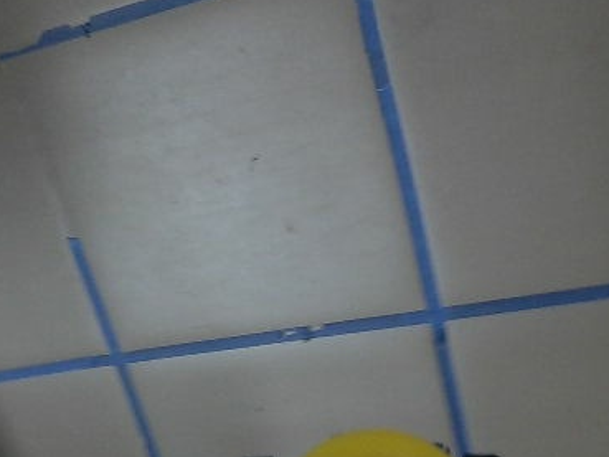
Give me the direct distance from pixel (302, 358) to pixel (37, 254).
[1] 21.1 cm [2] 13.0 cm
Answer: [1] 21.1 cm
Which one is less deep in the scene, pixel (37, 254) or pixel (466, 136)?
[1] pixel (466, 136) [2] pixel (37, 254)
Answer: [1] pixel (466, 136)
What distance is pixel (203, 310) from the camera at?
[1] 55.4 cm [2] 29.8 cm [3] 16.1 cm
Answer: [1] 55.4 cm
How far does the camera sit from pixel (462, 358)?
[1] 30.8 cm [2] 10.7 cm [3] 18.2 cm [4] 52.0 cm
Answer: [4] 52.0 cm
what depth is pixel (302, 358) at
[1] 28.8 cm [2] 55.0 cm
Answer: [2] 55.0 cm
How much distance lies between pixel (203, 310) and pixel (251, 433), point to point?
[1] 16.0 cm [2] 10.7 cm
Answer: [2] 10.7 cm
